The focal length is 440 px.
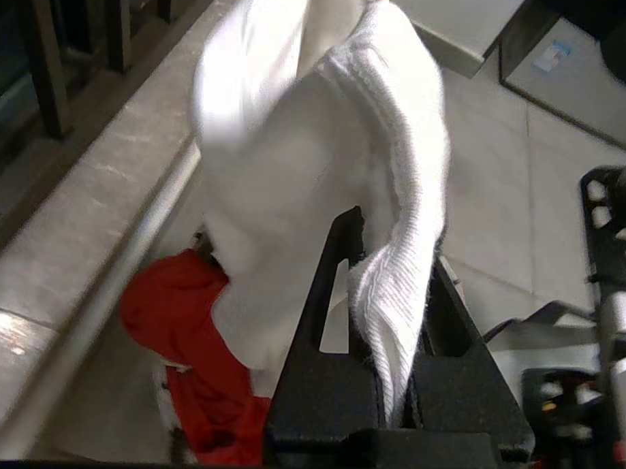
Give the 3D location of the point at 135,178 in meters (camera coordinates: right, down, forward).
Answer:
(-0.217, -0.068, 0.553)

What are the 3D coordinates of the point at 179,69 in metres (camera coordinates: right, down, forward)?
(-0.196, -0.243, 0.664)

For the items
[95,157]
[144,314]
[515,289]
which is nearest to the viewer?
[144,314]

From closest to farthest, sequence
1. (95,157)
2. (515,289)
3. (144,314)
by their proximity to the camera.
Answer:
(144,314)
(95,157)
(515,289)

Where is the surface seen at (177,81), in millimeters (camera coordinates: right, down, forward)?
(-195, -222, 652)

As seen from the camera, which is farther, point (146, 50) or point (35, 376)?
point (146, 50)

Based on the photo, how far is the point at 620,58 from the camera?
1242 millimetres

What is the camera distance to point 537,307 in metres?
1.03

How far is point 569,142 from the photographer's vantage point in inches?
56.54

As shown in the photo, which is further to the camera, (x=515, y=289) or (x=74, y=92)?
(x=515, y=289)

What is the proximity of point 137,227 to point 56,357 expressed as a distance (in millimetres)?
167

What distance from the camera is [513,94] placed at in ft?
4.84

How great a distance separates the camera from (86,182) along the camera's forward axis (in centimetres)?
52.8

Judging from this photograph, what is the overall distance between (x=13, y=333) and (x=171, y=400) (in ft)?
0.56

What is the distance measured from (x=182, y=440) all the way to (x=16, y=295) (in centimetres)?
22.1

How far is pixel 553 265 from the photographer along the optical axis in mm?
1117

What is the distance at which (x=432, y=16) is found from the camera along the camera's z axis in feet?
4.39

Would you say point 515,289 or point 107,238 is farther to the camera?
point 515,289

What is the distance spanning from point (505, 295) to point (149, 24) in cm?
90.1

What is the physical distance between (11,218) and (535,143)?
55.06 inches

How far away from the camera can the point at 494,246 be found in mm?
1090

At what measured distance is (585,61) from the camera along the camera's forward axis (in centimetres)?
129.8

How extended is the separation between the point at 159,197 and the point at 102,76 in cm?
15.8
